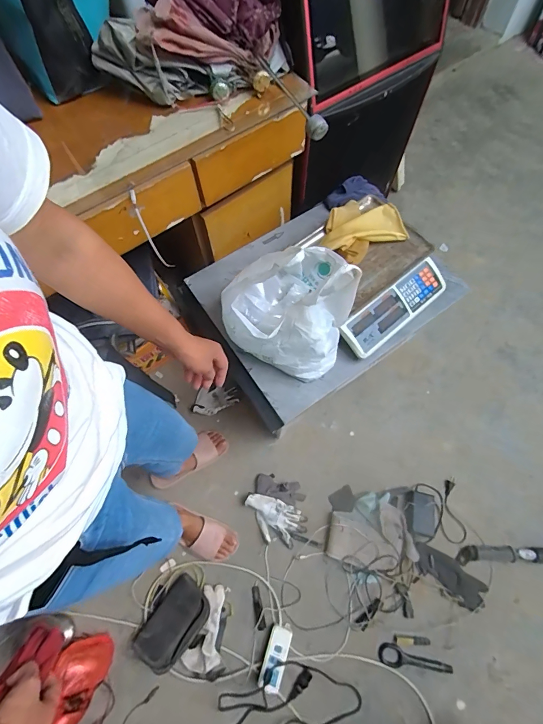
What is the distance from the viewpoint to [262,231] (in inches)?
45.48

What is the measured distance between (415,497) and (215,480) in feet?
2.143

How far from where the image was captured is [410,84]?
0.915 m

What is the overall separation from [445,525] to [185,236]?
1204mm

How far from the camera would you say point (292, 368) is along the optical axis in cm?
88.6

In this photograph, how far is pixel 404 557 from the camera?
3.849 feet

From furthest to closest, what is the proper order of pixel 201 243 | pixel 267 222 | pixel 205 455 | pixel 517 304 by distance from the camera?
pixel 517 304, pixel 205 455, pixel 267 222, pixel 201 243

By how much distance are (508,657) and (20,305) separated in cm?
150.6

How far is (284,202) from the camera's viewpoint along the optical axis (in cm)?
113.9

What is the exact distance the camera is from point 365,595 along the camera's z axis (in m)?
1.152

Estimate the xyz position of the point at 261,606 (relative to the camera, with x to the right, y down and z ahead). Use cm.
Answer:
(-3.0, 70.8, 115.1)

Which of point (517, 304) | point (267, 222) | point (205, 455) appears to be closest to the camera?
point (267, 222)

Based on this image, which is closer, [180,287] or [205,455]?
[180,287]

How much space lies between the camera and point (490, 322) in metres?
1.481

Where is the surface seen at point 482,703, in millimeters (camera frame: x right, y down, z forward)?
(582, 930, 1096)

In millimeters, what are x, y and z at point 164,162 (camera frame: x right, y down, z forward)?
(-227, -428, 750)

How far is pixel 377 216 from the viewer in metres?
0.951

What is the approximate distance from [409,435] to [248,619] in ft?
2.491

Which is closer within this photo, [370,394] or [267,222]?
[267,222]

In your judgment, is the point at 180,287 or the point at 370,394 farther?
the point at 370,394

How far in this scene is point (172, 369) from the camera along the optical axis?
4.301 feet

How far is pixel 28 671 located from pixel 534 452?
149.5 centimetres

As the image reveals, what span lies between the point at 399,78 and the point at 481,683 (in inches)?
65.83
